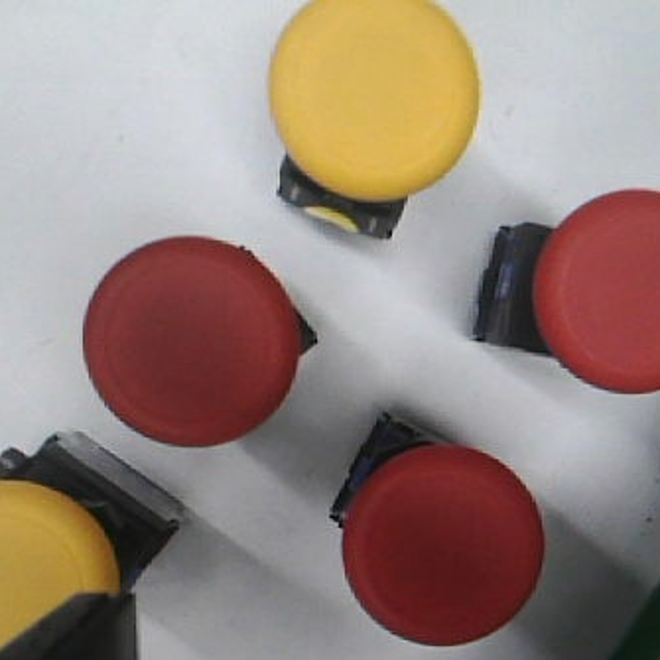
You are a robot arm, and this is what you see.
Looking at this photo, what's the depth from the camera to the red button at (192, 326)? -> 17.3 cm
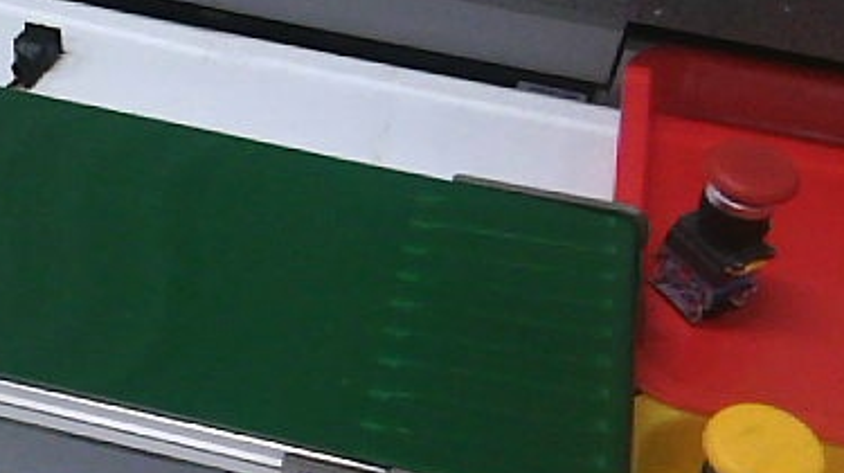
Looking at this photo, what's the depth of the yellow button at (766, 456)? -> 35.5 cm
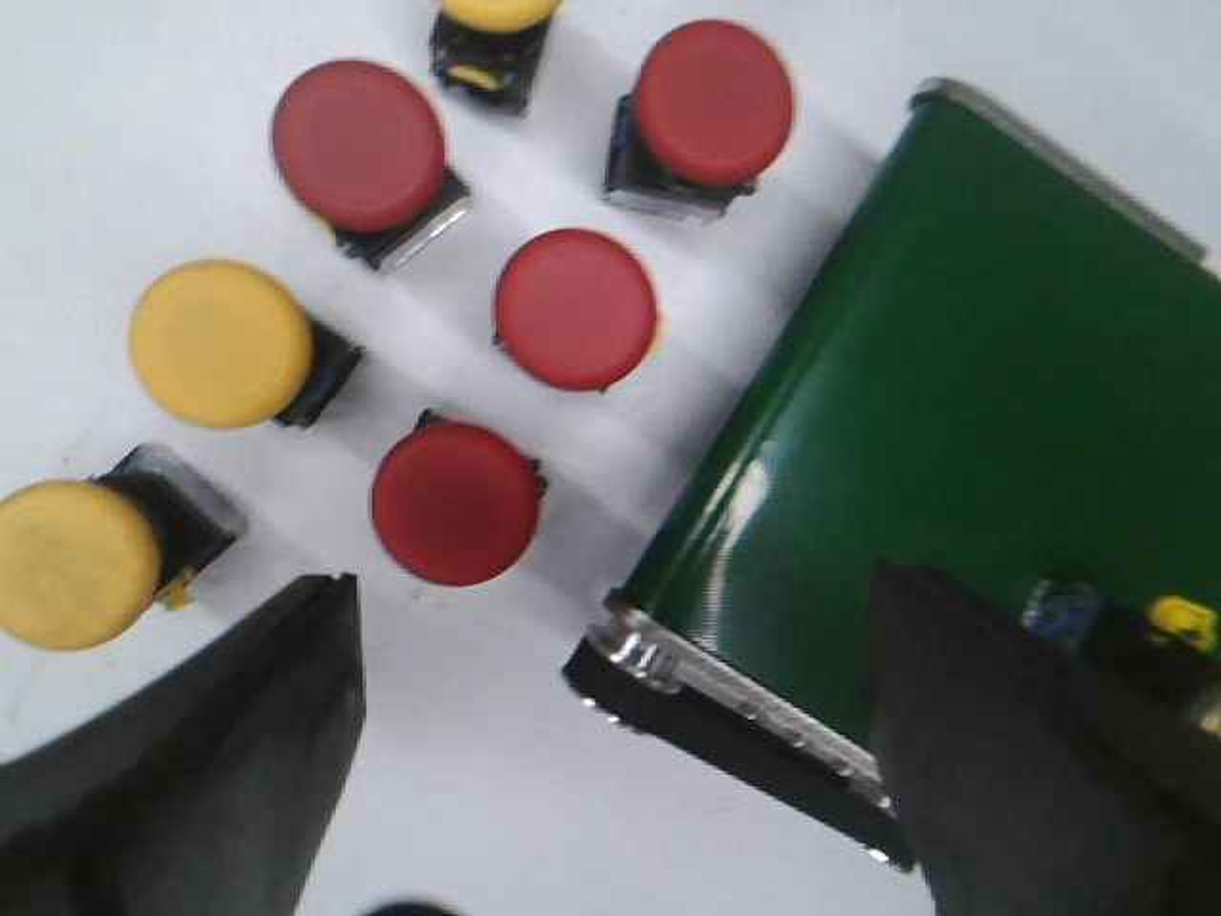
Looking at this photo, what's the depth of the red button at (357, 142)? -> 21.0 cm
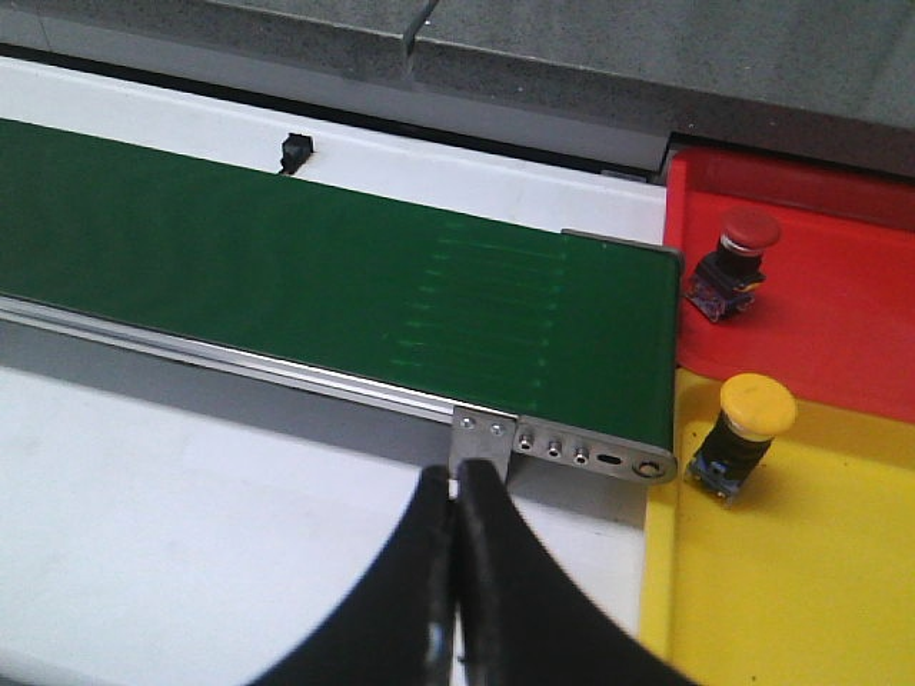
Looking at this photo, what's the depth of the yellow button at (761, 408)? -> 35.5 cm
